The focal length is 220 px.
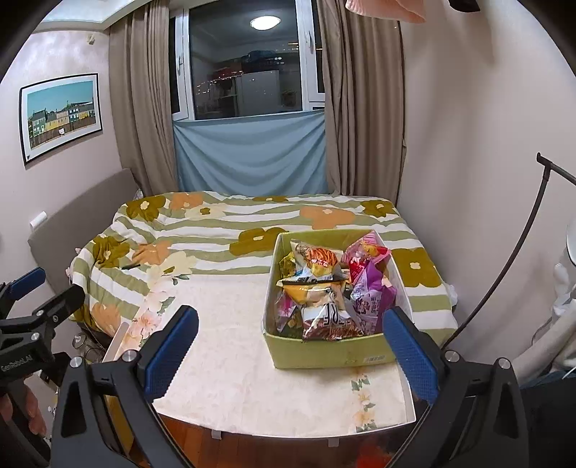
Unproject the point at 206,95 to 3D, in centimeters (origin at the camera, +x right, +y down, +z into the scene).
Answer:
(-64.3, -117.1, 134.6)

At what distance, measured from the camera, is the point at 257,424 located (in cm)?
28.1

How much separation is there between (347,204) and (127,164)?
1778mm

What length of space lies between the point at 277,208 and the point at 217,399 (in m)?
1.094

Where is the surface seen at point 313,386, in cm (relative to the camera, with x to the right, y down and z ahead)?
(4.5, 25.7, 34.3)

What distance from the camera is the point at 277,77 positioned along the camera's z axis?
1.290 m

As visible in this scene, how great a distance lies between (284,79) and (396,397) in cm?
182.0

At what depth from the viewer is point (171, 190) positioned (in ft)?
5.139

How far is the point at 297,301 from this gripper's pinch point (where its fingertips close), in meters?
0.204

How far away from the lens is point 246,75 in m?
1.277

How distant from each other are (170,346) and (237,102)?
1.776 metres

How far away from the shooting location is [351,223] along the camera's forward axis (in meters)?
1.129

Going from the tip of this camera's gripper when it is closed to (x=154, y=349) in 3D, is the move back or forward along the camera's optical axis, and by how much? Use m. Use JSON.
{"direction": "back", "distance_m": 0.060}

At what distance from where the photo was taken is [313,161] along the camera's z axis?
1.615 meters

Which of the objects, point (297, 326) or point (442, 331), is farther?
point (442, 331)

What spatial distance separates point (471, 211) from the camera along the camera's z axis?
2.323ft

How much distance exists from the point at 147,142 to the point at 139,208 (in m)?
0.542

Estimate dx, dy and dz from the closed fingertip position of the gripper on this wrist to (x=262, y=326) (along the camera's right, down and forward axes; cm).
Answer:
(-4.2, 9.0, 19.9)

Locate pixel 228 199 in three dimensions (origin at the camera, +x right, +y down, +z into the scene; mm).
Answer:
(-429, -324, 1491)

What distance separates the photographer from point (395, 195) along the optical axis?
1482 millimetres

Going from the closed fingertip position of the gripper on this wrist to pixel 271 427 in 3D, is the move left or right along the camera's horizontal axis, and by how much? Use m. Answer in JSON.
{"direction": "left", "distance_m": 0.030}

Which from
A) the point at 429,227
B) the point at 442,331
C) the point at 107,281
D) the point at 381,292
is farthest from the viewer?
the point at 429,227

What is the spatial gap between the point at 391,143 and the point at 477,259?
39.85 inches

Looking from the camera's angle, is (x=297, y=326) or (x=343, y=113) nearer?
(x=297, y=326)

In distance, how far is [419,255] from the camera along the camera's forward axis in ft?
2.877

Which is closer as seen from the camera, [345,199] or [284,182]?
[345,199]

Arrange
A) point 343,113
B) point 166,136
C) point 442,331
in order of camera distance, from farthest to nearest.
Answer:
1. point 166,136
2. point 343,113
3. point 442,331
